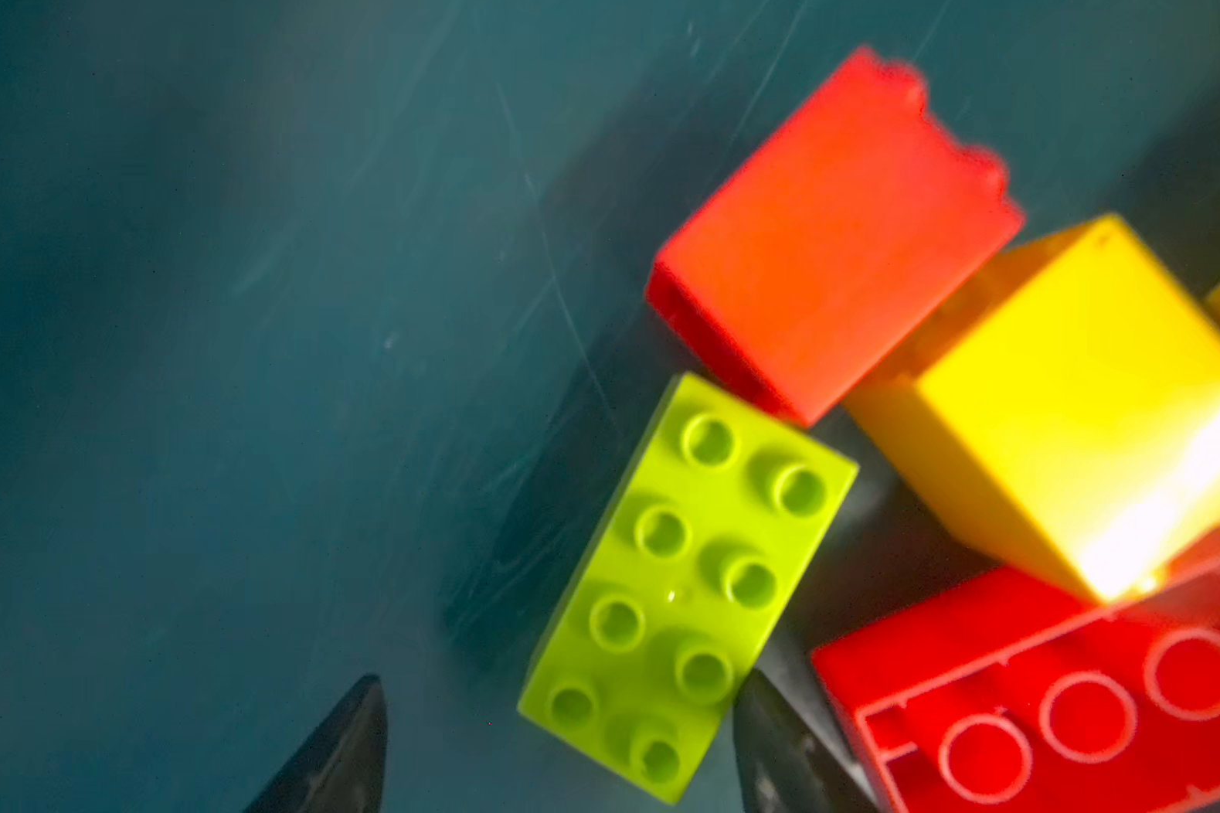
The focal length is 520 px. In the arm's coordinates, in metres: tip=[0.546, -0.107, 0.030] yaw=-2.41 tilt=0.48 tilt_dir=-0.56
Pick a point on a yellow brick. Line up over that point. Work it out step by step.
Yellow brick: at (1073, 418)
Going straight down, the gripper lands at: (554, 684)
Error right in the picture: about 0.071 m
Error up in the picture: about 0.046 m
Picture right, in the arm's axes = (cos(yaw), sin(yaw)) = (cos(-2.41), sin(-2.41)) = (-0.744, -0.668)
Picture up, in the arm's axes = (-sin(yaw), cos(yaw)) = (0.668, -0.744)
Move = error right * picture right + error up * picture up = 0.071 * (-0.744, -0.668) + 0.046 * (0.668, -0.744) = (-0.022, -0.082) m
Target = tip + move = (0.546, -0.107) + (-0.022, -0.082) = (0.524, -0.189) m
Length of the move = sqrt((-0.022)^2 + (-0.082)^2) = 0.085 m
Lined up before moving (within 0.02 m)? 0.085 >= 0.02, so no
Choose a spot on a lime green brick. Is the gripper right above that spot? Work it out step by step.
Lime green brick: at (733, 489)
Going straight down, the gripper lands at: (554, 684)
Error right in the picture: about 0.031 m
Error up in the picture: about 0.034 m
Picture right, in the arm's axes = (cos(yaw), sin(yaw)) = (cos(-2.41), sin(-2.41)) = (-0.744, -0.668)
Picture up, in the arm's axes = (-sin(yaw), cos(yaw)) = (0.668, -0.744)
Move = error right * picture right + error up * picture up = 0.031 * (-0.744, -0.668) + 0.034 * (0.668, -0.744) = (0.000, -0.046) m
Target = tip + move = (0.546, -0.107) + (0.000, -0.046) = (0.546, -0.153) m
Length of the move = sqrt(0.000^2 + (-0.046)^2) = 0.046 m
Lined up (within 0.02 m)? 0.046 >= 0.02, so no
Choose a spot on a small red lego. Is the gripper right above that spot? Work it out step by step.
Small red lego: at (857, 219)
Going straight down, the gripper lands at: (554, 684)
Error right in the picture: about 0.045 m
Error up in the picture: about 0.071 m
Picture right, in the arm's axes = (cos(yaw), sin(yaw)) = (cos(-2.41), sin(-2.41)) = (-0.744, -0.668)
Picture up, in the arm's axes = (-sin(yaw), cos(yaw)) = (0.668, -0.744)
Move = error right * picture right + error up * picture up = 0.045 * (-0.744, -0.668) + 0.071 * (0.668, -0.744) = (0.014, -0.083) m
Target = tip + move = (0.546, -0.107) + (0.014, -0.083) = (0.560, -0.190) m
Length of the move = sqrt(0.014^2 + (-0.083)^2) = 0.084 m
Lined up (within 0.02 m)? 0.084 >= 0.02, so no
